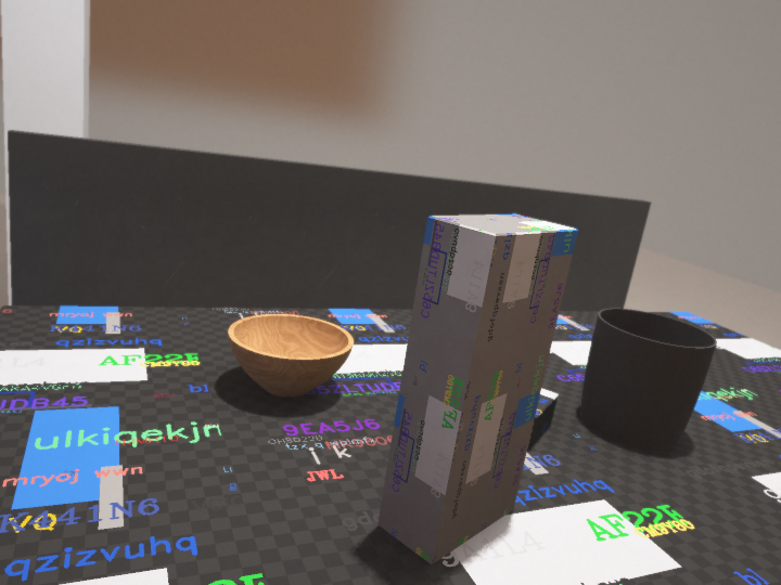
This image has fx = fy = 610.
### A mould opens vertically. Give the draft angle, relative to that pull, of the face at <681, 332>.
0°

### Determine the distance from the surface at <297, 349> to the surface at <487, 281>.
27.7 cm

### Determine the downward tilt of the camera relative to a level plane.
16°

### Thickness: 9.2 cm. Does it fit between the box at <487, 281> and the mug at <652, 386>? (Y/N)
Y

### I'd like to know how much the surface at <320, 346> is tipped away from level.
59°

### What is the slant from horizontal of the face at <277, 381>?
53°

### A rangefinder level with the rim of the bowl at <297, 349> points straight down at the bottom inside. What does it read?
4.1 cm

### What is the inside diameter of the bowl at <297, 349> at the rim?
8.9 cm

